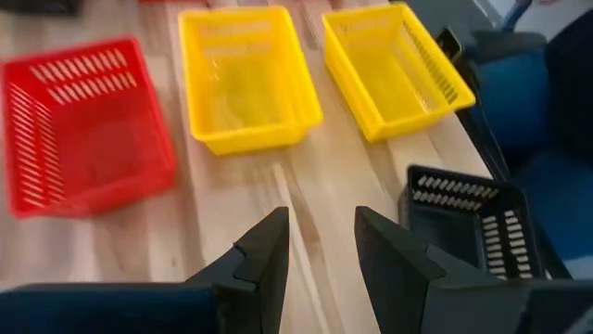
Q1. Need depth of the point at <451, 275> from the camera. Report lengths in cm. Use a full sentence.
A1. From the look of it, the point at <451, 275> is 6.1cm from the camera.

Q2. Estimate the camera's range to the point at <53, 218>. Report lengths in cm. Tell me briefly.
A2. The camera is separated from the point at <53, 218> by 25.5cm.

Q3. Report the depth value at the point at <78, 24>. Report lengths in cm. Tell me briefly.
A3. Measured from the camera, the point at <78, 24> is 34.9cm away.

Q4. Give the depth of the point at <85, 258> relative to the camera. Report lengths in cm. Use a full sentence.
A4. The z-distance from the camera to the point at <85, 258> is 24.5cm.

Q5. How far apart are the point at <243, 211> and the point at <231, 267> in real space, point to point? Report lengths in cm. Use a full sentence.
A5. Measured in 3D, the distance from the point at <243, 211> to the point at <231, 267> is 22.0cm.

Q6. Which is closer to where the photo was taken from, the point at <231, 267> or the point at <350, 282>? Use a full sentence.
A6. Looking at the point at <231, 267> and the point at <350, 282>, the camera sits closer to the point at <231, 267>.

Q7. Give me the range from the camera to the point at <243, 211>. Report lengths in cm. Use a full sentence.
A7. The distance between the lens and the point at <243, 211> is 27.9cm.

